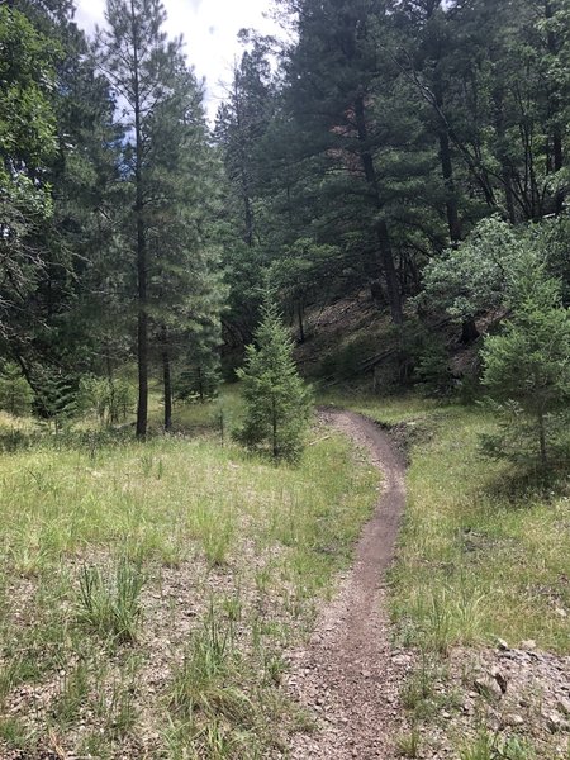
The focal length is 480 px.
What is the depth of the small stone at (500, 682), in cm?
409.0
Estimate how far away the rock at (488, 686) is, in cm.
402.0
